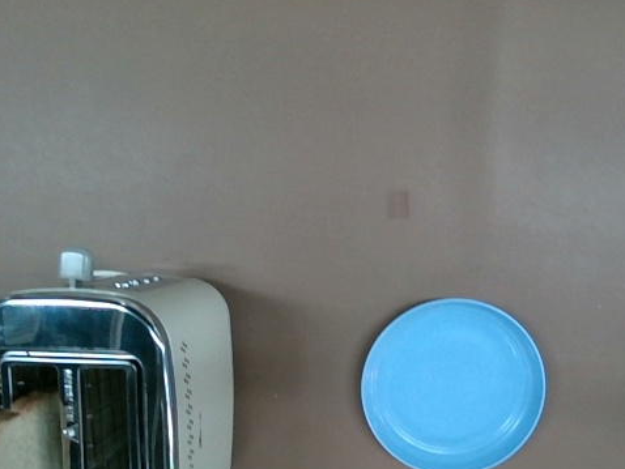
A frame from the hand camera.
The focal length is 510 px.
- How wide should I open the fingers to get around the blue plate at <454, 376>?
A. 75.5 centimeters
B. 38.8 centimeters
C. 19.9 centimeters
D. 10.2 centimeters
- C
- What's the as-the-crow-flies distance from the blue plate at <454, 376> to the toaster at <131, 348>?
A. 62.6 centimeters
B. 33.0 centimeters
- B
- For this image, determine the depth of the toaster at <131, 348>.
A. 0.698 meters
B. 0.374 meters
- B
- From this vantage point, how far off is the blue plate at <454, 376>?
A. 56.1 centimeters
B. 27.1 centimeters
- A
